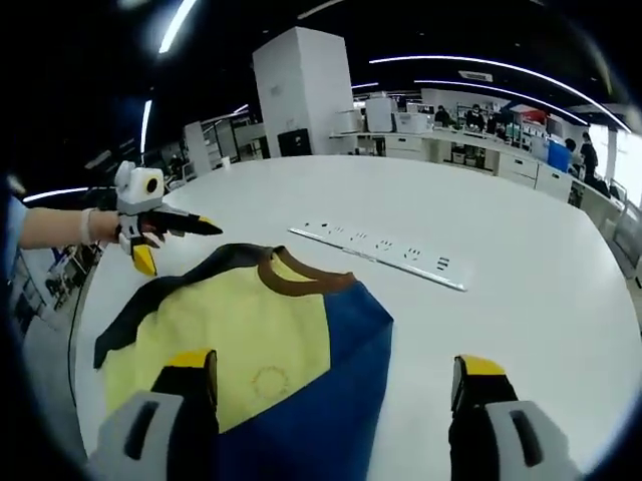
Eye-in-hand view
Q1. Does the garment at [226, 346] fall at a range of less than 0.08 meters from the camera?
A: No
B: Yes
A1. A

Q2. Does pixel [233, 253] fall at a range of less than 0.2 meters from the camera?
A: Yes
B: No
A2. B

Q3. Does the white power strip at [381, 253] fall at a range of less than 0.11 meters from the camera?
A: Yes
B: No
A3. B

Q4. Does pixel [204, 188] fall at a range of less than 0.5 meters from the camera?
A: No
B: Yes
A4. A

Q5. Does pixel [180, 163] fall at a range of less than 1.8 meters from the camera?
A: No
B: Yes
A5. A

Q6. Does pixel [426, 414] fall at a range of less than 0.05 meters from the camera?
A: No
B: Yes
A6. A

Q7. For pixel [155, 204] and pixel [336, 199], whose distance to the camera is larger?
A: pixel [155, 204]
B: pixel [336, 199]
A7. B

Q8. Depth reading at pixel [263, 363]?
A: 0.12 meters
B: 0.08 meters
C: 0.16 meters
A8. C

